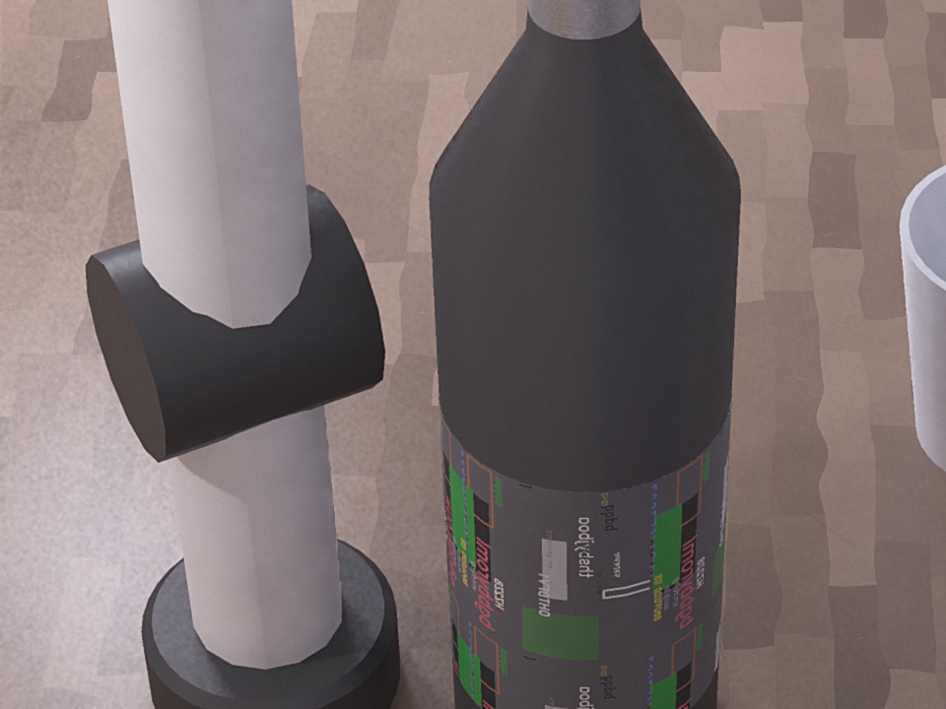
Input: Need depth of the spot at pixel (336, 447) from the camera. Round it.
Output: The camera is 41 inches from the spot at pixel (336, 447).
Input: Guess how far the spot at pixel (456, 118) is from the lens. Round it.
Output: About 47 inches.
Input: Given the spot at pixel (153, 474) and the spot at pixel (590, 504), return the one farther from the camera.
Output: That's the spot at pixel (153, 474).
Input: Can you tell how far the spot at pixel (715, 409) is from the camera? Round it.
Output: Close to 32 inches.
Input: Out of the spot at pixel (405, 533) and the spot at pixel (590, 540), which is closer in?
Output: The spot at pixel (590, 540) is closer to the camera.
Input: The spot at pixel (456, 118) from the spot at pixel (590, 504), distance? Round it.
Output: It's about 16 inches.
Input: What's the as-the-crow-flies distance from the spot at pixel (590, 540) to the spot at pixel (405, 533)? Round it.
Output: It's about 8 inches.
